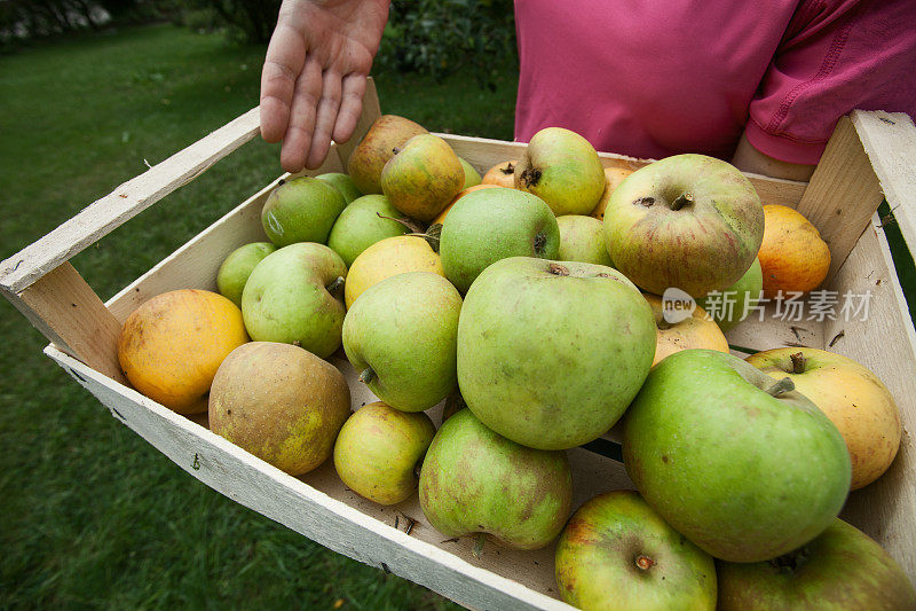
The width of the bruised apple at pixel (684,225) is 8 centimetres.
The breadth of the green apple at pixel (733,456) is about 9 centimetres.
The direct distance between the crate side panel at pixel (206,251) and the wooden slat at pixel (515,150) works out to 24 centimetres.
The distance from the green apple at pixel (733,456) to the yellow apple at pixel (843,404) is 9 centimetres.
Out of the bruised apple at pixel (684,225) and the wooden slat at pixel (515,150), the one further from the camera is the wooden slat.
